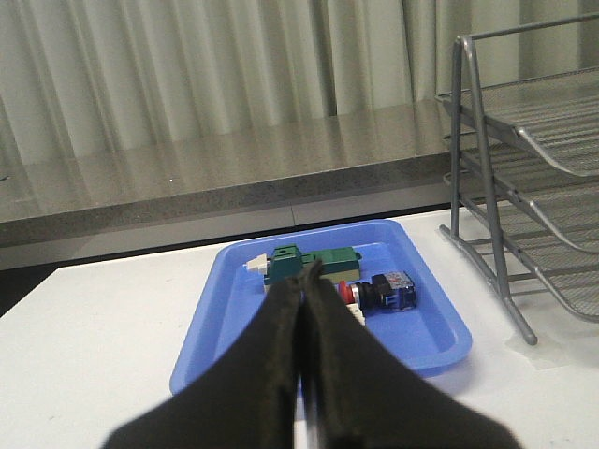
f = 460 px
The spot at <424, 195>: more than 31 centimeters from the lens or not? Write 1 for yes and 0 for no.
1

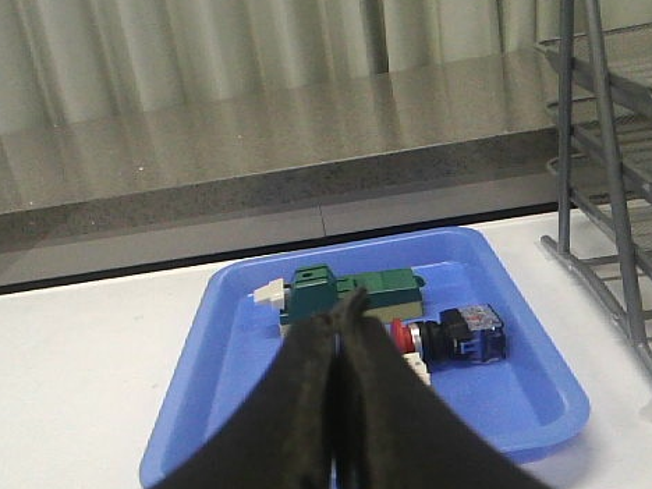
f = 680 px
The spot at <208, 265>: more than 170 centimeters from the lens or not? Write 1 for yes and 0 for no.
0

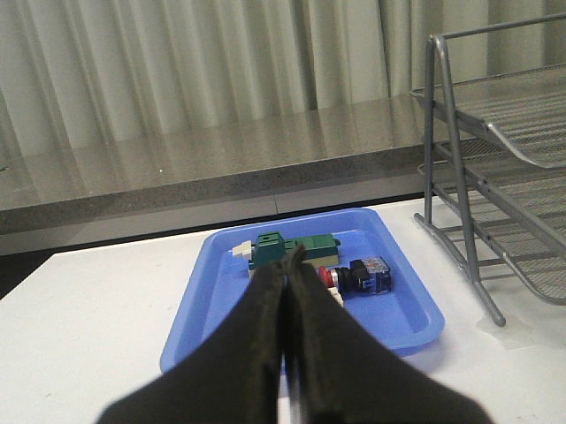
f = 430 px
The spot at <395, 212>: more than 55 centimeters from the lens or not? Write 1 for yes and 0 for no.
1

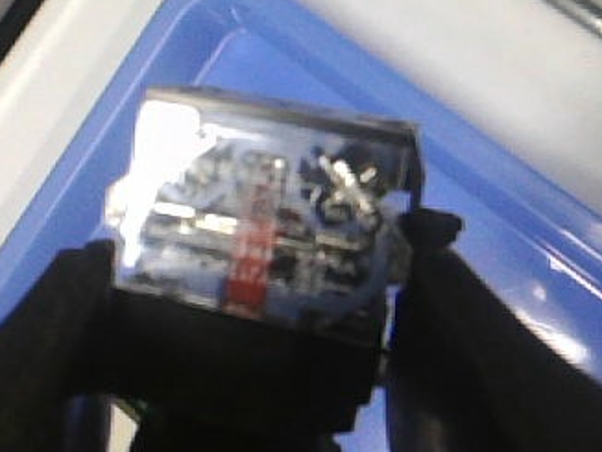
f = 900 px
The spot at <501, 281>: more than 25 centimeters from the lens or not? Write 1 for yes and 0 for no.
1

